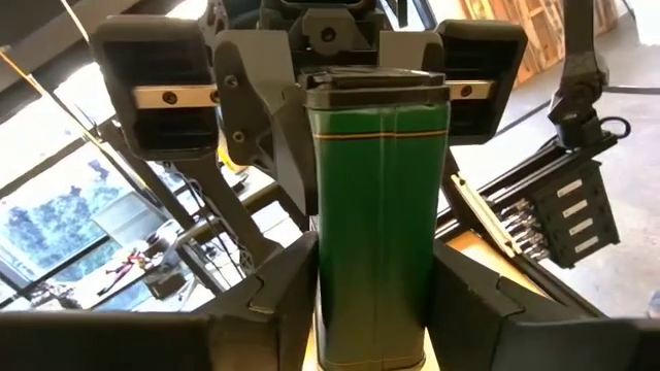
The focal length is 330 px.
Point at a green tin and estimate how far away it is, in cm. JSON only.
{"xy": [381, 217], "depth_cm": 7.9}
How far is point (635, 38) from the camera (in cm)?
272.6
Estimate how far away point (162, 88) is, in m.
0.147
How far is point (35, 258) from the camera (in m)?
3.219
